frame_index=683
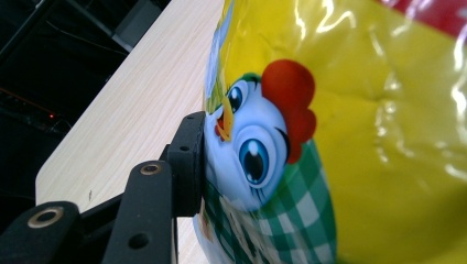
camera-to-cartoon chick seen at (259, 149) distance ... 0.066 m.
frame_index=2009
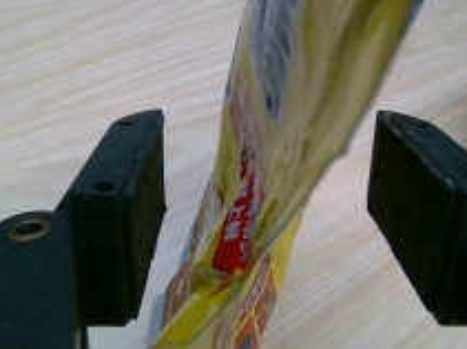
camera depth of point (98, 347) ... 0.175 m.
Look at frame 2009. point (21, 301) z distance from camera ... 0.059 m.
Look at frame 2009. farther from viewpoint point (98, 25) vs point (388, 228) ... Point (98, 25).
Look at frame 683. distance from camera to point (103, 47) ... 1.674 m.
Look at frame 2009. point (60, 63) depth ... 0.272 m.
